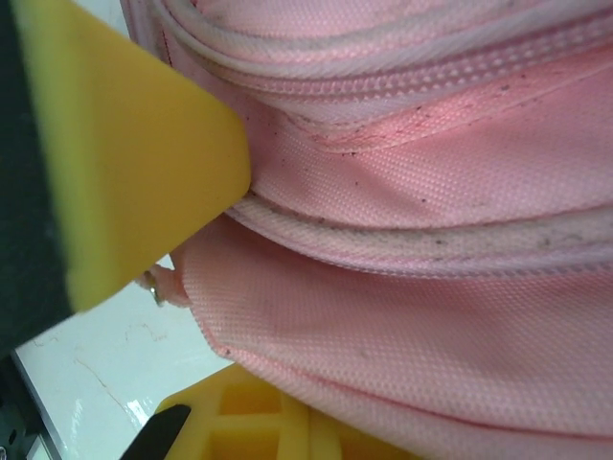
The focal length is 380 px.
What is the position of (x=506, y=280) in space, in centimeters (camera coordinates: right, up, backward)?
(4.5, -1.1, -8.4)

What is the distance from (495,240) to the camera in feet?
0.274

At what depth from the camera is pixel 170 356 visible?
8.32 inches

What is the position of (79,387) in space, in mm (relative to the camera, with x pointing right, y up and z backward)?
(-149, -104, -247)

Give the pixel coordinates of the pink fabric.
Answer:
(402,316)

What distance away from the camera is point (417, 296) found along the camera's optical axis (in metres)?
0.088

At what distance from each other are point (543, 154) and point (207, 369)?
0.585 ft

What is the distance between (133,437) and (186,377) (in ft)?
0.179

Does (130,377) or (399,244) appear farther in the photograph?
(130,377)

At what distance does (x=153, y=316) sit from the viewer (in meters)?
0.223

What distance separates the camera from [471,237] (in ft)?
0.281

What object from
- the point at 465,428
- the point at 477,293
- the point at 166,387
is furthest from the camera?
the point at 166,387

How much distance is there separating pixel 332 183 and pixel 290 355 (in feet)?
0.153

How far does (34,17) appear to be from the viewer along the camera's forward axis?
38 millimetres

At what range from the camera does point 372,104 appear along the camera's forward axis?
91mm

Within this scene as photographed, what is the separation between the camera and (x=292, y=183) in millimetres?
107

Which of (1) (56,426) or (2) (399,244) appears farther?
(1) (56,426)

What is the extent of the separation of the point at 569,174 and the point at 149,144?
0.082 m
